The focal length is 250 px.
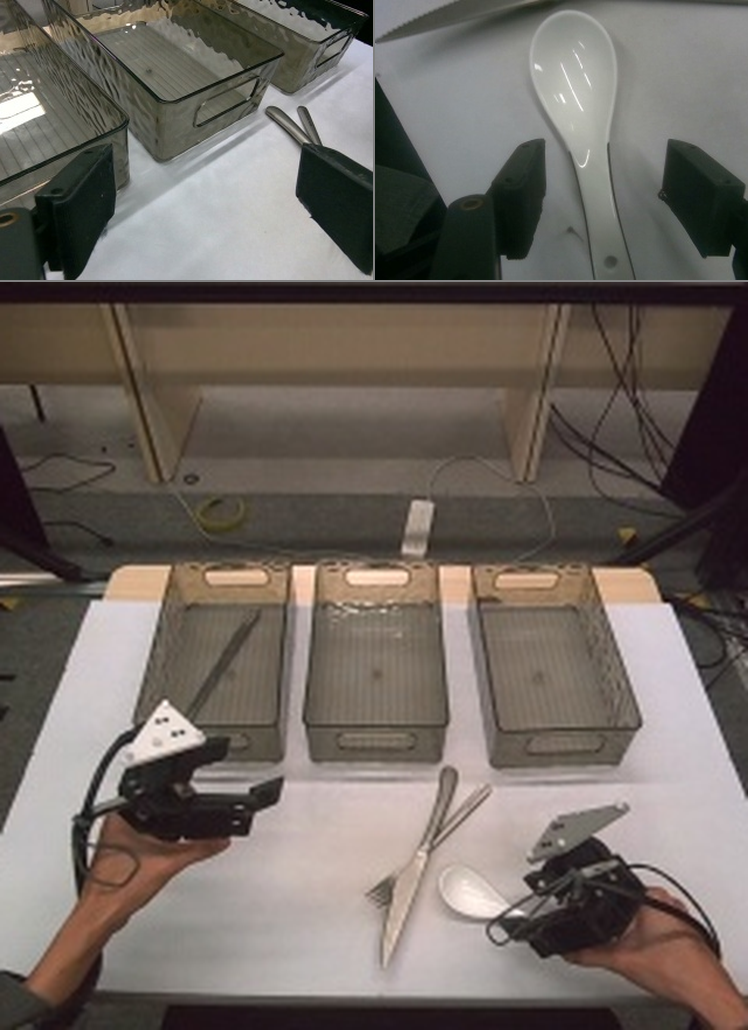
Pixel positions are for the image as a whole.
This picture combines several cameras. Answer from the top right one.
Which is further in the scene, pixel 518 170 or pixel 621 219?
pixel 621 219

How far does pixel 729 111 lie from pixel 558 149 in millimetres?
89

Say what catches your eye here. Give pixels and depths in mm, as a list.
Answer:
- glossy white ceramic spoon (580,99): 130 mm

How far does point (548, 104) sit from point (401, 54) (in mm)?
104

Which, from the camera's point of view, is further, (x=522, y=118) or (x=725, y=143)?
(x=522, y=118)

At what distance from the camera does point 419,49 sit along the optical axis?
0.165 m

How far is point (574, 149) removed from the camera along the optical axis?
12.9 centimetres

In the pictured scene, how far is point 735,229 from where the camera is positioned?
0.209 feet

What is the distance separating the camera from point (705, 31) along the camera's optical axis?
132 mm

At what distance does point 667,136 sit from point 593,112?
4.0 cm

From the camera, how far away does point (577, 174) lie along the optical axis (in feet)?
0.414

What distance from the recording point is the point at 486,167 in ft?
0.457

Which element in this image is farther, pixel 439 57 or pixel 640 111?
pixel 439 57

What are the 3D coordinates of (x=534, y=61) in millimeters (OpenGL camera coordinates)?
(-15, 44, -142)

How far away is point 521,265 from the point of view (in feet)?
0.409

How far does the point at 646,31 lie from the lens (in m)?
0.139

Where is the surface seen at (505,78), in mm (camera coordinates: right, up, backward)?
(-32, 35, -149)

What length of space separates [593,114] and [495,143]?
0.182 ft
